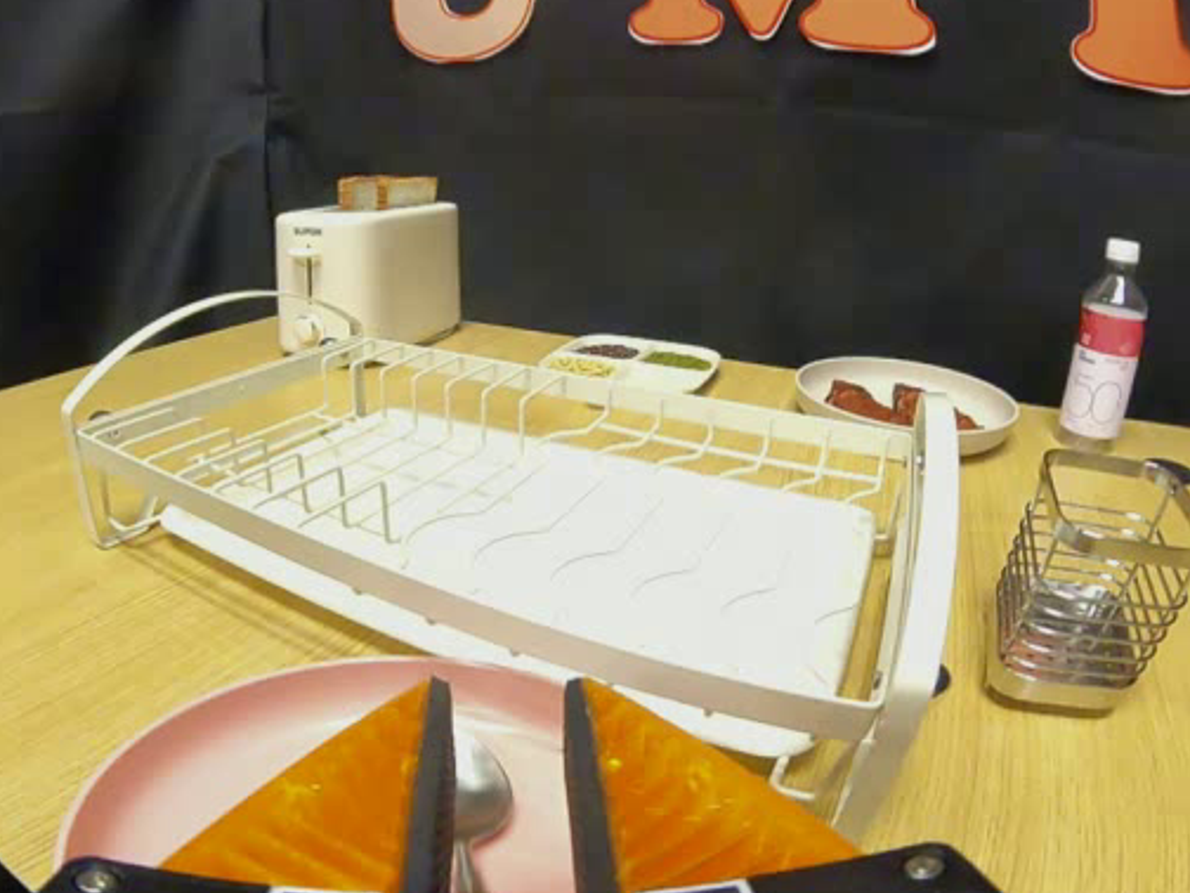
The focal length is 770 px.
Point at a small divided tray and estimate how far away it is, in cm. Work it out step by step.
Location: (631, 362)
Edges: (563, 346), (714, 373)
Apparent size = √((714 − 563)² + (373 − 346)²) = 153 px
Real size ≈ 15.1 cm
Depth = focal length × real size / apparent size = 770 × 15.1 / 153 = 76.0 cm
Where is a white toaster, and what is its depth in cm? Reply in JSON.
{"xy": [369, 268], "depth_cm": 68.4}
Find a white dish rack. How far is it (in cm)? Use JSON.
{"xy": [936, 556], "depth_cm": 17.5}
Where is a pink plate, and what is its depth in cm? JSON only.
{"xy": [192, 780], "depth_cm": 19.8}
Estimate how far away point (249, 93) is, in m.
1.097
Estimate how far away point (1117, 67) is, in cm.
52.5
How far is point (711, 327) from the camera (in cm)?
86.6
